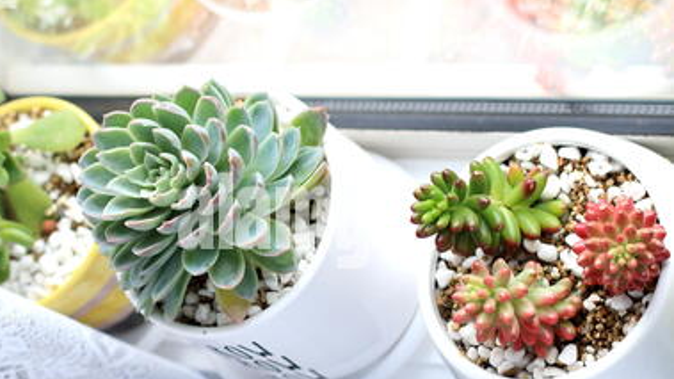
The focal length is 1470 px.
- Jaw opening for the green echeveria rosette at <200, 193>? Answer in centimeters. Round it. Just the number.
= 8
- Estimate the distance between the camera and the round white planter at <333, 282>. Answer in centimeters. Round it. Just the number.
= 49
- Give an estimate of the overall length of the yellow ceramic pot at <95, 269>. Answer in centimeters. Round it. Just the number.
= 9
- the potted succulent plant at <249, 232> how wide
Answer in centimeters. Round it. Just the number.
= 9
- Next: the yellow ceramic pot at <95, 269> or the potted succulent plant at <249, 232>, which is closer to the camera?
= potted succulent plant
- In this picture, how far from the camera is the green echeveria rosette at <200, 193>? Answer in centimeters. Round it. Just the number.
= 47
